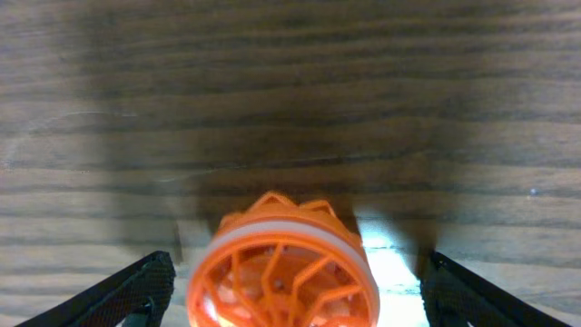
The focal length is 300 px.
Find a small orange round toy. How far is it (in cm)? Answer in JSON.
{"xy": [281, 276], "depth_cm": 7.4}
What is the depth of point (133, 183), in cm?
9.5
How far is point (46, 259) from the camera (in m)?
0.107
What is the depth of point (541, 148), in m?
0.083
